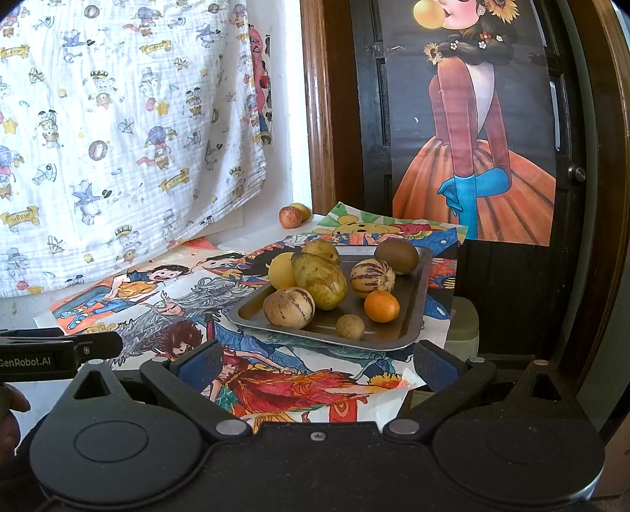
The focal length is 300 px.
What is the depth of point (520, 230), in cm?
83.5
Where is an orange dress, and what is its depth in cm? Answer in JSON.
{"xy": [519, 216], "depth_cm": 82.2}
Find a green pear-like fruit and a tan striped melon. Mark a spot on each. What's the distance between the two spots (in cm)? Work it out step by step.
Green pear-like fruit: at (318, 276), depth ~ 31.6 cm
Tan striped melon: at (370, 276), depth ~ 32.7 cm
Gap in the image plane ~ 5.9 cm
Depth gap = 32.7 - 31.6 = 1.1 cm
Distance = sqrt(gap in the image plane**2 + depth gap**2) = sqrt(5.9**2 + 1.1**2) = 6.0 cm
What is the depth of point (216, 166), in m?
0.603
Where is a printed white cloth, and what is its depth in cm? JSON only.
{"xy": [130, 132], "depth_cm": 39.5}
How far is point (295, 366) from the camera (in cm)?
24.2
